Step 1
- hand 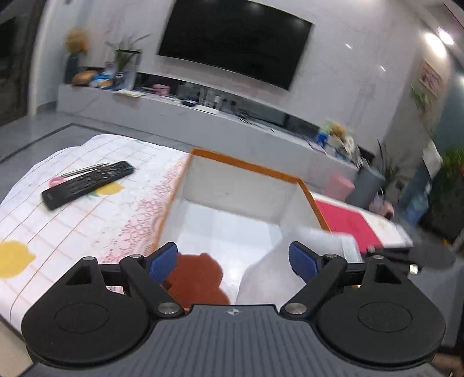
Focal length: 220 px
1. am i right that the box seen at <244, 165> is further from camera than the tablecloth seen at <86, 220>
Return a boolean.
True
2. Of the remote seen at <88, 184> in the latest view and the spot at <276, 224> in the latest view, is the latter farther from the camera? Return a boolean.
True
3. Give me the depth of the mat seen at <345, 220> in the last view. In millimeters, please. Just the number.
319
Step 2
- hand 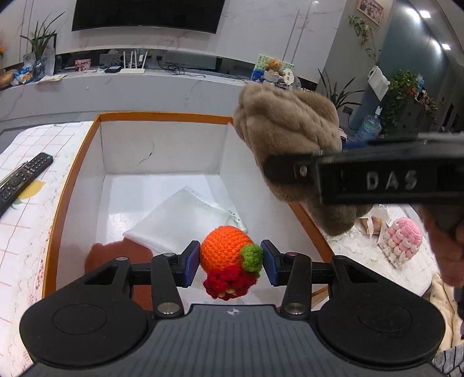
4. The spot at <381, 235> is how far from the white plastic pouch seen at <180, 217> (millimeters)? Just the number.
381
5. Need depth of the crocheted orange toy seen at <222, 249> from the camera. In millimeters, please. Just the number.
131
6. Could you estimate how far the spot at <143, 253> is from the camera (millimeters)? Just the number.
206
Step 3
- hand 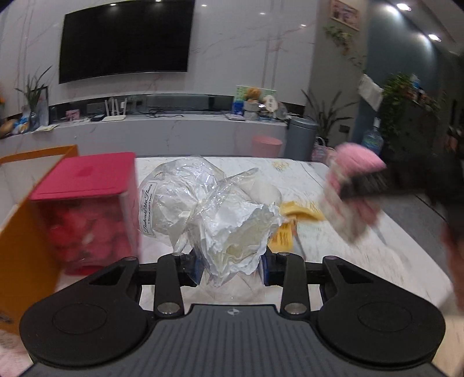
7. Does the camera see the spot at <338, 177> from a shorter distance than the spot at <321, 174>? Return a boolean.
True
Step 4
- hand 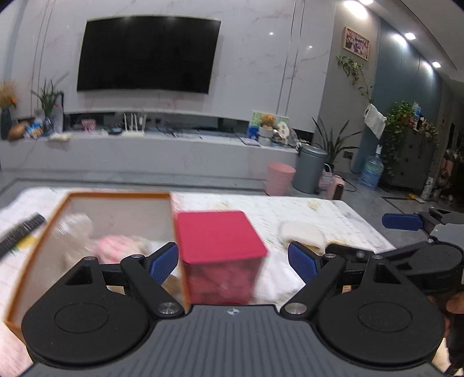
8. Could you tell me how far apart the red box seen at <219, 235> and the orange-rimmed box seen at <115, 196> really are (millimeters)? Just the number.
212
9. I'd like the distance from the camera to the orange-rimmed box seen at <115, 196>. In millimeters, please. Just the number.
359
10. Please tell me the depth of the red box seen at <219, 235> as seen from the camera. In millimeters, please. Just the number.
299
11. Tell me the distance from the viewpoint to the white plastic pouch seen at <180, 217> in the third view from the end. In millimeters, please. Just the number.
274
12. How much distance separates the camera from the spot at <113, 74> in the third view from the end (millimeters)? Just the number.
1220
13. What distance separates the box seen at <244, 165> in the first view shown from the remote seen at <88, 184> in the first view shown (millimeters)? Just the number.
301
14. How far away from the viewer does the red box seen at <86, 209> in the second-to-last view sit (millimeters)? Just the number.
190
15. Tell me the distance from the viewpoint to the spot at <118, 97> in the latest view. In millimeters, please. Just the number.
1560
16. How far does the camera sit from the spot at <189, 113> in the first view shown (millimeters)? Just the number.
1613
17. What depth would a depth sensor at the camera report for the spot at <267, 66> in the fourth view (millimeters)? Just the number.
1712
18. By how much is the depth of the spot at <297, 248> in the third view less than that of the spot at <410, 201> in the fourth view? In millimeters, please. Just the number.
1992
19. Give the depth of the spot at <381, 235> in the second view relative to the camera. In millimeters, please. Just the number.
357
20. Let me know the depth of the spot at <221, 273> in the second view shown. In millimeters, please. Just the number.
122
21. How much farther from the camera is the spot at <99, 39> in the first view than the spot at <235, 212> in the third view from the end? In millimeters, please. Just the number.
1118
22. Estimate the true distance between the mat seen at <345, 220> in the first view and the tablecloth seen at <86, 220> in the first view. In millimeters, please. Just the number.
425
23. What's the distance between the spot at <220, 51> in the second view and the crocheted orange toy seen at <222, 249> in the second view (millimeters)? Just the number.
1873
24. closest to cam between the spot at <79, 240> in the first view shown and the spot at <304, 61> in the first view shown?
spot at <79, 240> in the first view shown
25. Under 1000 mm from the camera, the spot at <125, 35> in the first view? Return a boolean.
False
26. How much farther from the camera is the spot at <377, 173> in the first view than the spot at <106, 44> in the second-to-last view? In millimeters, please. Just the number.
374
